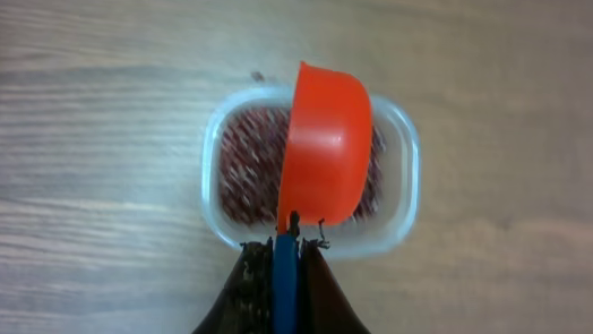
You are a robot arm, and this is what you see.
From end to end, how long is the orange scoop seen at column 331, row 123, in inches?
2.1 in
How far away does the orange scoop seen at column 331, row 123 sit from the point where this was shot, in inches?
4.8 in
